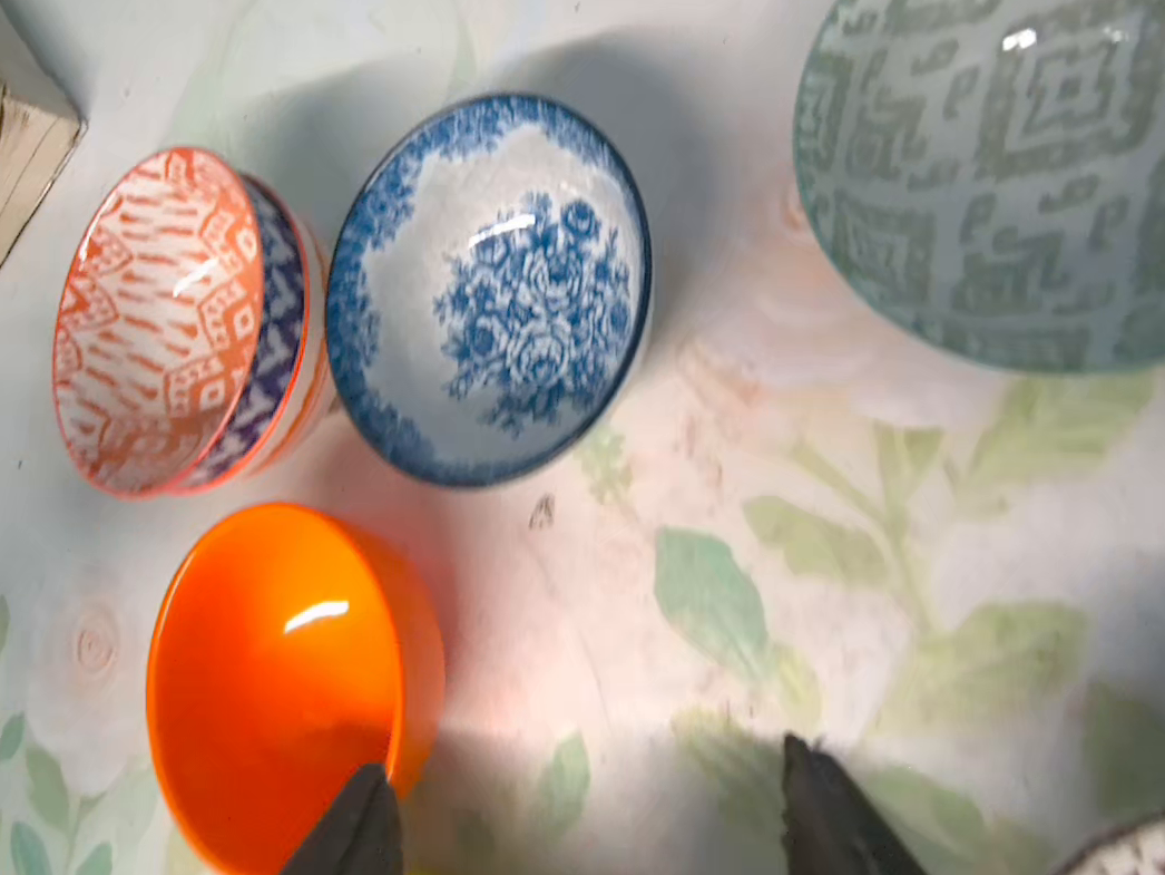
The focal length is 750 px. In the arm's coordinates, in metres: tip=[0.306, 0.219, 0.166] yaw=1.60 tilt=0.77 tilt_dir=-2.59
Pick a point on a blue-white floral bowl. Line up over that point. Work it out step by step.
Blue-white floral bowl: at (492, 254)
Going straight down, the gripper lands at: (799, 625)
Offset right in the picture ~ -0.105 m
Offset up in the picture ~ 0.120 m
Picture right, in the arm's axes = (cos(yaw), sin(yaw)) = (cos(1.60), sin(1.60)) = (-0.029, 1.000)
Picture up, in the arm's axes = (-sin(yaw), cos(yaw)) = (-1.000, -0.029)
Move = offset right * picture right + offset up * picture up = -0.105 * (-0.029, 1.000) + 0.120 * (-1.000, -0.029) = (-0.117, -0.108) m
Target = tip + move = (0.306, 0.219) + (-0.117, -0.108) = (0.189, 0.111) m
Length of the move = sqrt((-0.117)**2 + (-0.108)**2) = 0.159 m
Lined up already (within 0.02 m)? 0.159 >= 0.02, so no
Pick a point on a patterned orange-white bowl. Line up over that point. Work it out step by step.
Patterned orange-white bowl: at (166, 276)
Going straight down, the gripper lands at: (799, 625)
Offset right in the picture ~ -0.239 m
Offset up in the picture ~ 0.118 m
Picture right, in the arm's axes = (cos(yaw), sin(yaw)) = (cos(1.60), sin(1.60)) = (-0.029, 1.000)
Picture up, in the arm's axes = (-sin(yaw), cos(yaw)) = (-1.000, -0.029)
Move = offset right * picture right + offset up * picture up = -0.239 * (-0.029, 1.000) + 0.118 * (-1.000, -0.029) = (-0.111, -0.242) m
Target = tip + move = (0.306, 0.219) + (-0.111, -0.242) = (0.195, -0.023) m
Length of the move = sqrt((-0.111)**2 + (-0.242)**2) = 0.266 m
Lined up already (within 0.02 m)? 0.266 >= 0.02, so no
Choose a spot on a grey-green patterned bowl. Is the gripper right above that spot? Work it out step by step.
Grey-green patterned bowl: at (1102, 109)
Going straight down, the gripper lands at: (799, 625)
Offset right in the picture ~ 0.090 m
Offset up in the picture ~ 0.137 m
Picture right, in the arm's axes = (cos(yaw), sin(yaw)) = (cos(1.60), sin(1.60)) = (-0.029, 1.000)
Picture up, in the arm's axes = (-sin(yaw), cos(yaw)) = (-1.000, -0.029)
Move = offset right * picture right + offset up * picture up = 0.090 * (-0.029, 1.000) + 0.137 * (-1.000, -0.029) = (-0.140, 0.086) m
Target = tip + move = (0.306, 0.219) + (-0.140, 0.086) = (0.166, 0.305) m
Length of the move = sqrt((-0.140)**2 + 0.086**2) = 0.164 m
Lined up (within 0.02 m)? 0.164 >= 0.02, so no
